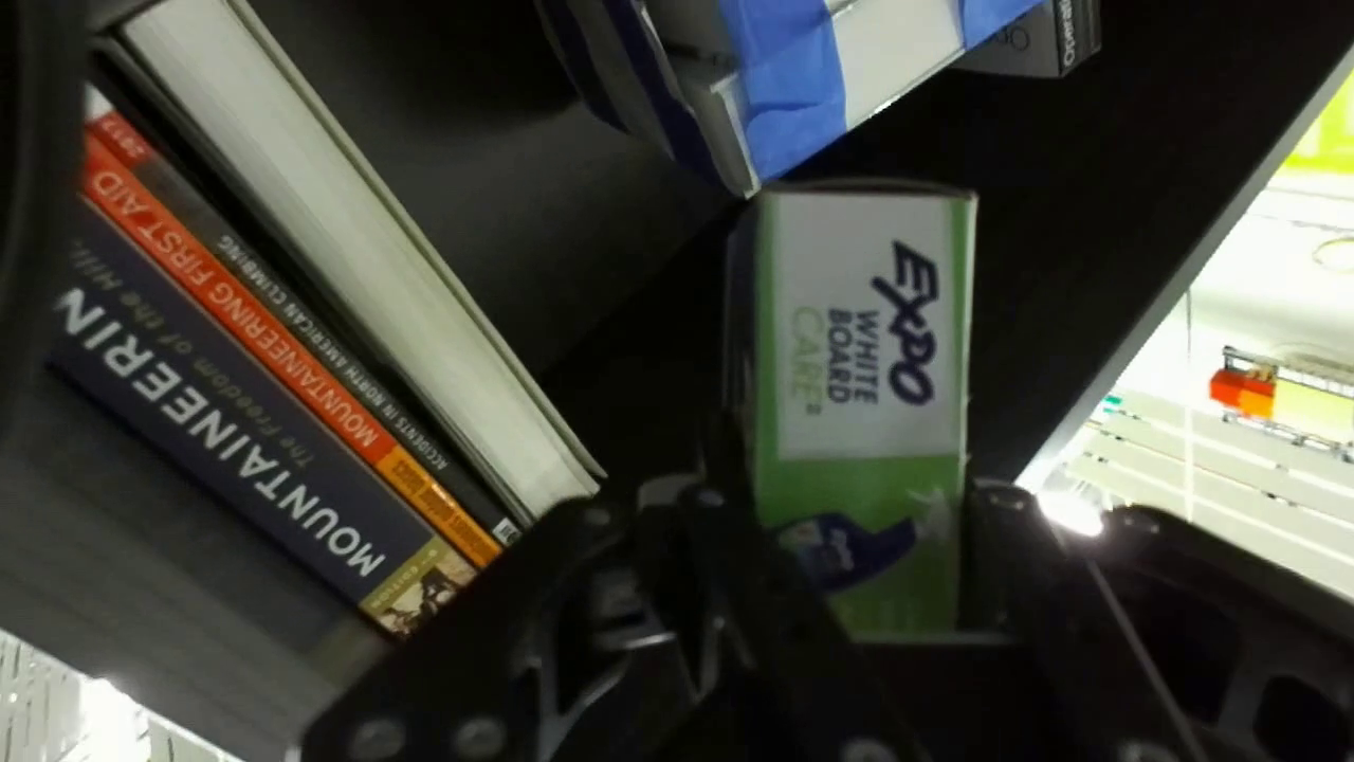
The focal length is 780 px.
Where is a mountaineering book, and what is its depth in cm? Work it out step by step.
Location: (143, 350)
Endpoints: (194, 475), (281, 384)
Span in pixels = sqrt((281 - 194)^2 + (475 - 384)^2) = 126 px
Physical span ≈ 3.5 cm
Depth = focal length * physical span / span in pixels = 780 * 3.5 / 126 = 21.7 cm
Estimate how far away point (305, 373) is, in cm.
23.4
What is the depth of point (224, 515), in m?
0.23
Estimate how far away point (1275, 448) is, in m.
4.05
